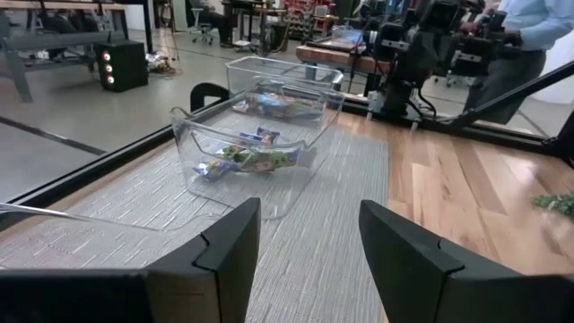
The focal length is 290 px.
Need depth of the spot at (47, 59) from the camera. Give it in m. 2.989
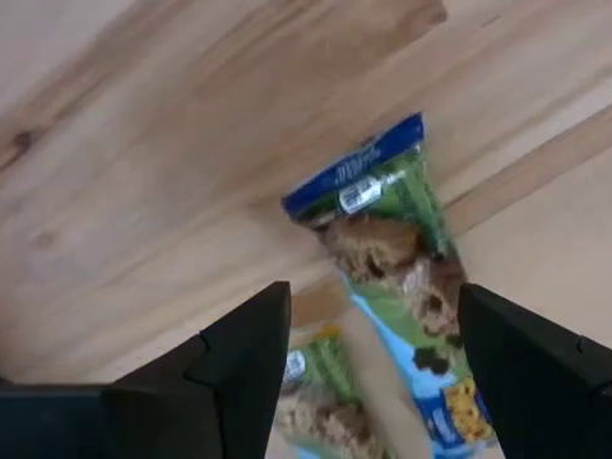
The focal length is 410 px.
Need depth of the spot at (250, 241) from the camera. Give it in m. 0.137
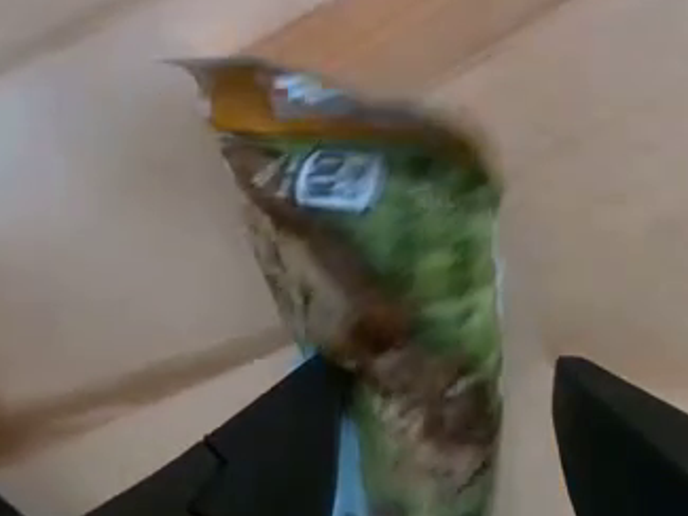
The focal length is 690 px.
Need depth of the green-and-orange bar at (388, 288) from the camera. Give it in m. 0.095
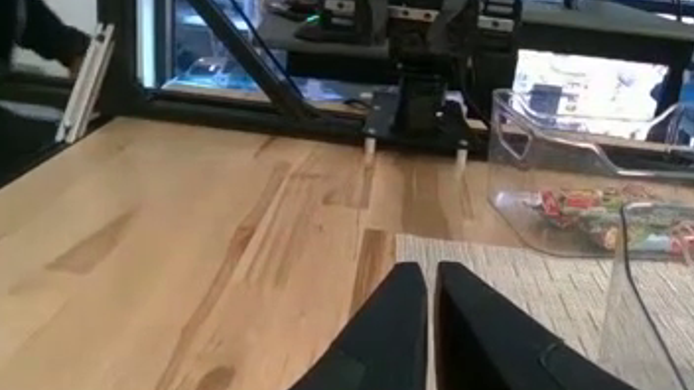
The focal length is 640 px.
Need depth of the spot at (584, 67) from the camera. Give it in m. 1.160
